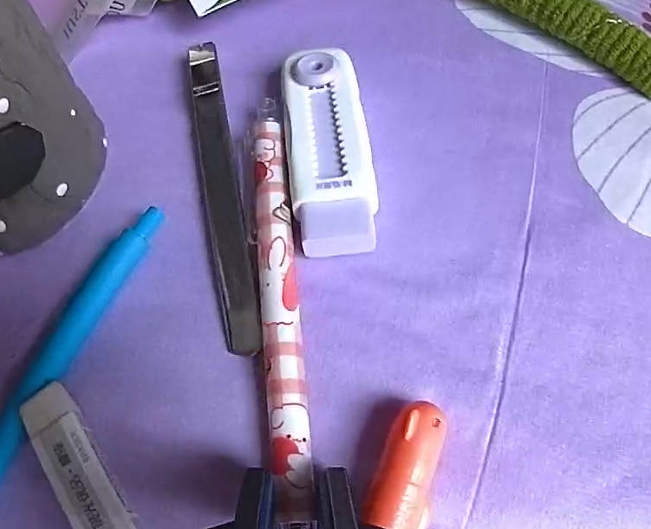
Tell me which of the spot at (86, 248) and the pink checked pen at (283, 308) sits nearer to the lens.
The pink checked pen at (283, 308) is nearer.
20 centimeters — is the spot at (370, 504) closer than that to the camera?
yes
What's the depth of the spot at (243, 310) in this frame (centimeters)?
The spot at (243, 310) sits about 14.7 centimeters away.
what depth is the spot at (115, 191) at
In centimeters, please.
The spot at (115, 191) sits about 17.5 centimeters away.
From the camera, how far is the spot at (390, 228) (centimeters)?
Roughly 15.8 centimeters from the viewpoint.
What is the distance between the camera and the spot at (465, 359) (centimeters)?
Roughly 13.8 centimeters from the viewpoint.
